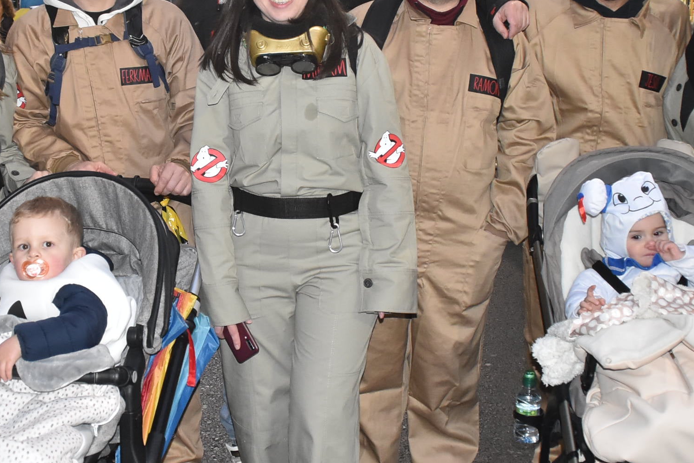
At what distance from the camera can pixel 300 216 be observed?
300 centimetres

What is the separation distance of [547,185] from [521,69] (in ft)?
1.54

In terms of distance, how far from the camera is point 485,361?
18.0ft

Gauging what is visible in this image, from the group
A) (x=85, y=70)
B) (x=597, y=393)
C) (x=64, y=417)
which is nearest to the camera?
(x=64, y=417)

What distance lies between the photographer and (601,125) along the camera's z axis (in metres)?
3.86

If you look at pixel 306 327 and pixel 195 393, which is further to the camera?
pixel 195 393

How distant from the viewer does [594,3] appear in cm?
384

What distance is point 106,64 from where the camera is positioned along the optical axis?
11.3 feet

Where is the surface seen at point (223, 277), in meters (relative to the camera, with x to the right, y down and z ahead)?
(-0.42, 0.15, 2.98)

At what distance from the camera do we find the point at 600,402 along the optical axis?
2.83m

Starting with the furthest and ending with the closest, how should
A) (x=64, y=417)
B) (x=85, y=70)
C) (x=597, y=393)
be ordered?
1. (x=85, y=70)
2. (x=597, y=393)
3. (x=64, y=417)

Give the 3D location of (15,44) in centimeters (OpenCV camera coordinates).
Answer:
(-138, -78, 353)

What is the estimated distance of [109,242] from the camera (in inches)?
121

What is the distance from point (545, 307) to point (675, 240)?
53cm

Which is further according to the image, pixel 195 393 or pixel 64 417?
pixel 195 393

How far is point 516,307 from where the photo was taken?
21.4ft

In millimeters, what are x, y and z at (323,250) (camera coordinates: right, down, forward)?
(-85, 61, 3023)

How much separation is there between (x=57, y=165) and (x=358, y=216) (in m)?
1.26

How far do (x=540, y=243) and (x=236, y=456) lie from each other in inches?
68.1

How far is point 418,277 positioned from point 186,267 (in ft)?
3.27

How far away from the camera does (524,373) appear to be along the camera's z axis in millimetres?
4684

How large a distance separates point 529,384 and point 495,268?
986mm
